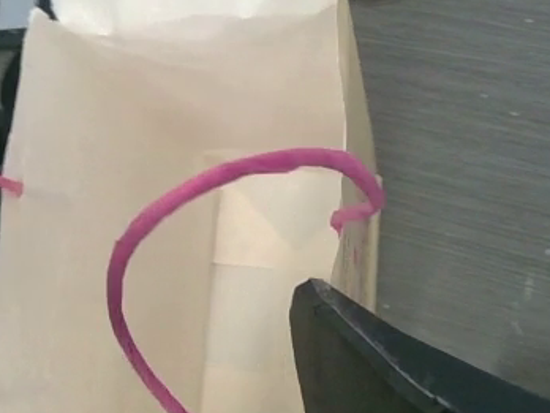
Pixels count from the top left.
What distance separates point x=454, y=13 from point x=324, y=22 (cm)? It comes to 28.4 cm.
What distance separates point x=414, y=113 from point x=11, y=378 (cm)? It comes to 33.8 cm.
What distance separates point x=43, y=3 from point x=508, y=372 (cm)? It comes to 42.4 cm.
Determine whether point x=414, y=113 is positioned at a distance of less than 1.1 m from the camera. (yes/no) Yes.
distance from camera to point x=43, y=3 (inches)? It's 20.5 in away.
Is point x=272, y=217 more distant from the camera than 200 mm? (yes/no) Yes.
